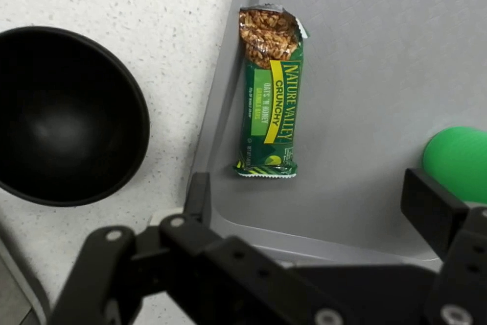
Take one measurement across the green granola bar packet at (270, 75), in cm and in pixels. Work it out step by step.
Physical span: about 13.6 cm
Edge pixels: (267, 177), (273, 5)
Span in the image = sqrt((273 - 267)^2 + (177 - 5)^2) = 172 px
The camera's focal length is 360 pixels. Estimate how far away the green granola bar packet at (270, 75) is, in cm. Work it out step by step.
Depth = focal length * physical span / span in the image = 360 * 13.6 / 172 = 28.5 cm
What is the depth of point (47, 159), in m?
0.279
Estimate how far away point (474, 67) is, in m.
0.302
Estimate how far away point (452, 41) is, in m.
0.293
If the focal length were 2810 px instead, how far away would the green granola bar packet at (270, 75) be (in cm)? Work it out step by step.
Depth = focal length * physical span / span in the image = 2810 * 13.6 / 172 = 222.2 cm
